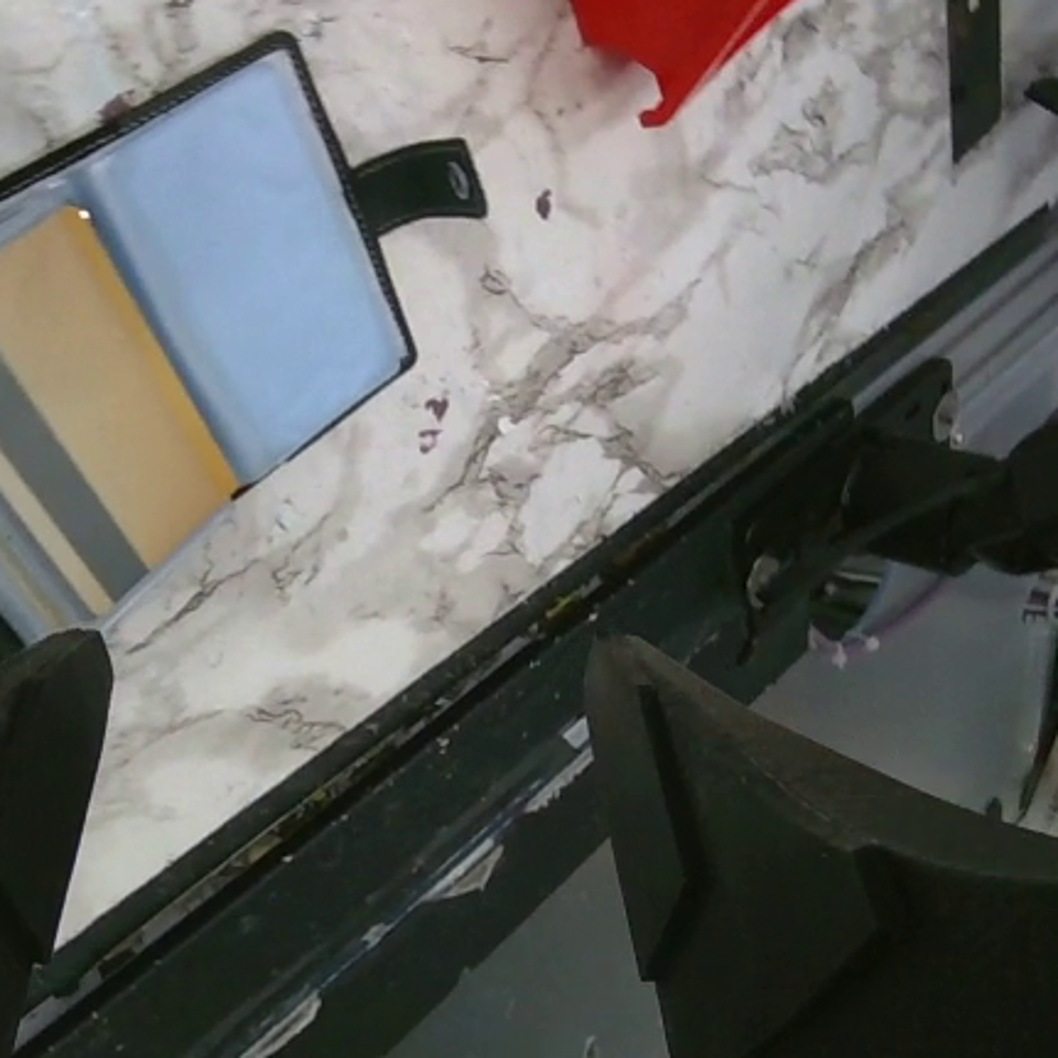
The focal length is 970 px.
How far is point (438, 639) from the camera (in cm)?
35.7
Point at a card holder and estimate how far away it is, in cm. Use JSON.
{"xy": [40, 386], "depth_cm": 22.1}
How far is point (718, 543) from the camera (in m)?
0.458
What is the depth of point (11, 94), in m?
0.219
